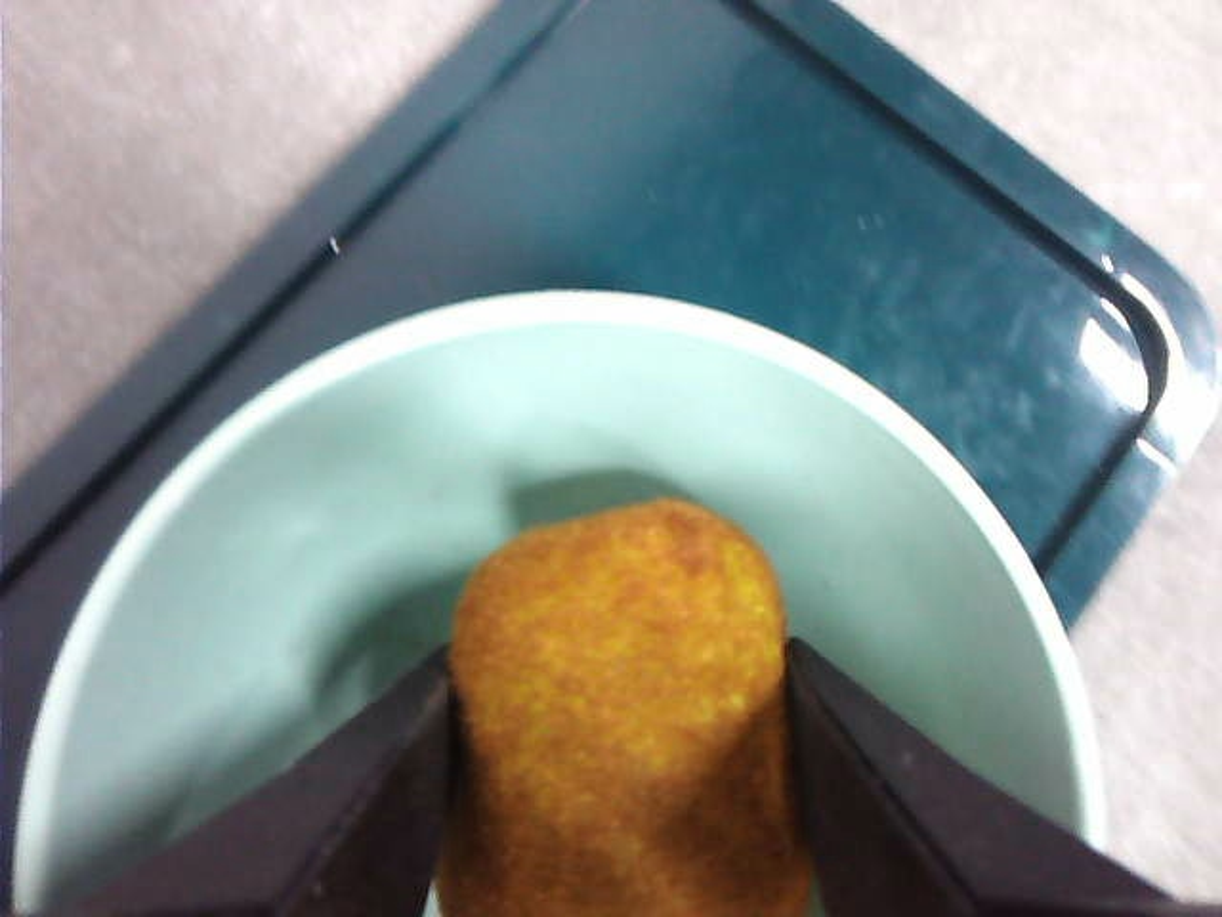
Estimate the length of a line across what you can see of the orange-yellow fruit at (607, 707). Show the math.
True size: about 4.1 cm
Opposite edges: (453, 707), (785, 707)
Apparent size = 785 - 453 = 332 px
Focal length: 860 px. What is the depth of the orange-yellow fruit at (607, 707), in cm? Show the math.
Depth = focal length * true size / apparent size = 860 * 4.1 / 332 = 10.6 cm
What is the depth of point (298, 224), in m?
0.167
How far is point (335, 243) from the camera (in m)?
0.167
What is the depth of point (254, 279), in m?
0.164
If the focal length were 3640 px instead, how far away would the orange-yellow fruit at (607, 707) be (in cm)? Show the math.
Depth = focal length * true size / apparent size = 3640 * 4.1 / 332 = 45.0 cm
